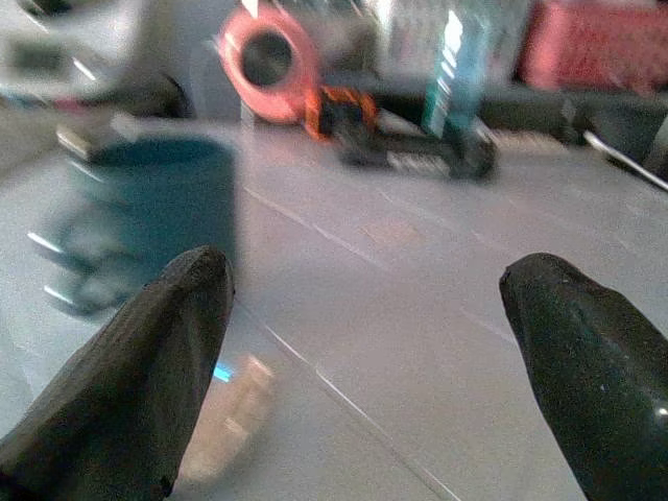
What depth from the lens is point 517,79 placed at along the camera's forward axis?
2.274 ft

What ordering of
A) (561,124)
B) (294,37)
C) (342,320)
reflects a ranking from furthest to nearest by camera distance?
(561,124), (294,37), (342,320)

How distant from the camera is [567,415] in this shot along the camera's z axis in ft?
0.244

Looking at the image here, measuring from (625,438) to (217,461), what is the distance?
0.142 metres

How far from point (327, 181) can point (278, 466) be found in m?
0.332

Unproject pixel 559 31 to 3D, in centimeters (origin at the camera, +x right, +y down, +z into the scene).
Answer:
(33.6, -31.6, 62.2)

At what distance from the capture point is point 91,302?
0.687ft

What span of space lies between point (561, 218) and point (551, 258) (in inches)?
14.33

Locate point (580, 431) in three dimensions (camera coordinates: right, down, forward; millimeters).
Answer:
(42, 32, 71)

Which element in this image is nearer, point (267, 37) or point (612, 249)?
point (612, 249)

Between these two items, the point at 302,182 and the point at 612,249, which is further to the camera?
the point at 302,182

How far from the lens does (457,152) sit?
48.8cm

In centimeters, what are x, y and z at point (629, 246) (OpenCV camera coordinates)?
(26.0, 0.2, 36.6)

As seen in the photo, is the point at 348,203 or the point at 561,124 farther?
the point at 561,124

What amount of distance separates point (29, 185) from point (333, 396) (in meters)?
0.376

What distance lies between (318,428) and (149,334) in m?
0.131

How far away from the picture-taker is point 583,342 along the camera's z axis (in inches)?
2.75

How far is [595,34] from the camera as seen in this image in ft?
2.041

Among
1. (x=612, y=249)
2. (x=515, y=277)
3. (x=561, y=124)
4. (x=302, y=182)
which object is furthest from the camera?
(x=561, y=124)

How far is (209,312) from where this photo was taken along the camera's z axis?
0.085 meters

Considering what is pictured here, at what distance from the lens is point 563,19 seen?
2.012ft

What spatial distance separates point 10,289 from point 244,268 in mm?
136

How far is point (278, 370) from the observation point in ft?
0.674
